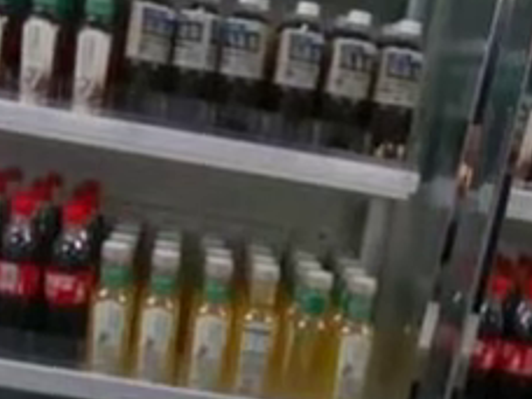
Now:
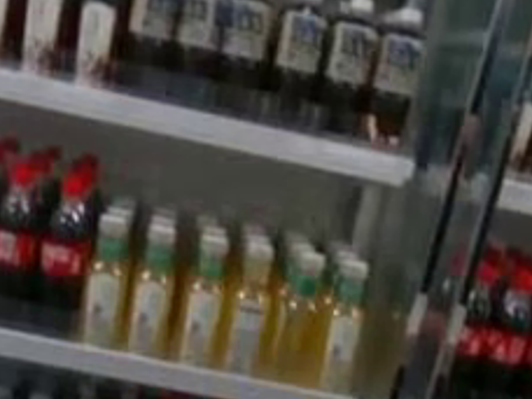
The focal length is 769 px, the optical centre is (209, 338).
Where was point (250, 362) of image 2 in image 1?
[260, 384]
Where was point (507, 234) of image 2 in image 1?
[518, 243]
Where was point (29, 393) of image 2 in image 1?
out of view
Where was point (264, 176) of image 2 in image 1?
[269, 194]
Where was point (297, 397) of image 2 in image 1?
out of view
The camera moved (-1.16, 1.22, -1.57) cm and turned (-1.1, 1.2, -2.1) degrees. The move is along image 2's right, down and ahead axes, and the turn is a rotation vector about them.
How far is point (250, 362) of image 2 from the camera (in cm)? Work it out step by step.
Same point in image 1: (260, 384)
Lens distortion: small
Corrected for the turn = (260, 384) rotated by (1.1, -1.2, 2.1) degrees = (242, 371)
Disparity in y = 371 - 362 = 9 px, too small to triangulate
Estimated depth ≈ 114.8 cm
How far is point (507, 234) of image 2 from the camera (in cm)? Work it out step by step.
Same point in image 1: (518, 243)
Lens distortion: small
Corrected for the turn = (518, 243) rotated by (1.1, -1.2, 2.1) degrees = (504, 240)
Disparity in y = 240 - 234 = 6 px, too small to triangulate
Estimated depth ≈ 141.3 cm
